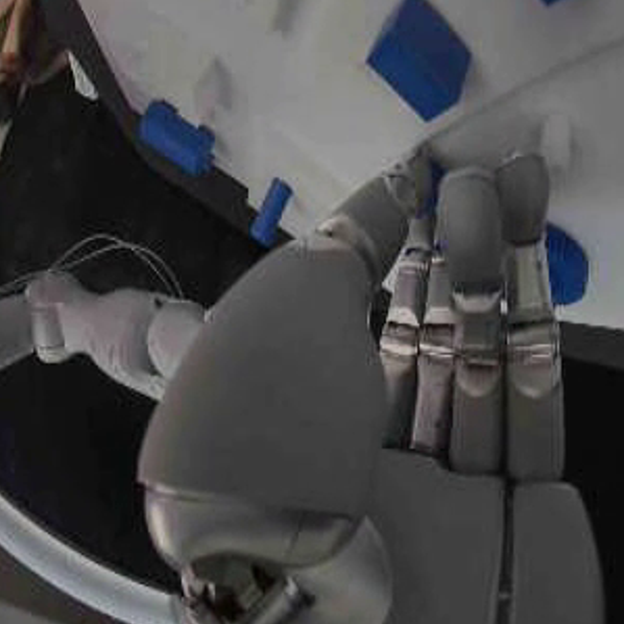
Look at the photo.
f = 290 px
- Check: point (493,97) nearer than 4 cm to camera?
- no
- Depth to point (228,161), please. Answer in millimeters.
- around 257 mm
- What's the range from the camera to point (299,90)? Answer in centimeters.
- around 11.4 cm
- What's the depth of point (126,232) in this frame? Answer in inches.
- around 30.6 in
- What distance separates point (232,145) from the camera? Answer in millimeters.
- around 216 mm
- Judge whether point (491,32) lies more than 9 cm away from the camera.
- no
